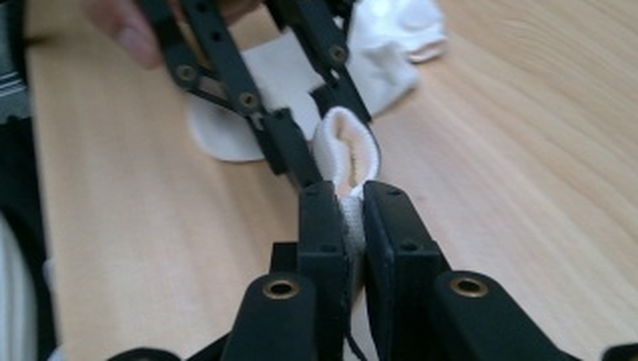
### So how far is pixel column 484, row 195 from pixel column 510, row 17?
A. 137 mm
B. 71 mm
A

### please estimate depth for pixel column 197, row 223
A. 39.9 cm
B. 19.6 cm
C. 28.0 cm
B

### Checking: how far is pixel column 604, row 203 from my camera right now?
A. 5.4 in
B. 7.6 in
B

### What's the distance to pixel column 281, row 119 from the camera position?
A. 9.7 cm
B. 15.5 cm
B

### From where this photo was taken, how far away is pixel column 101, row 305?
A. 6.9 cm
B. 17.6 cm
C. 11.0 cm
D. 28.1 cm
B

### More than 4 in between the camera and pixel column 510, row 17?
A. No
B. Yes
B

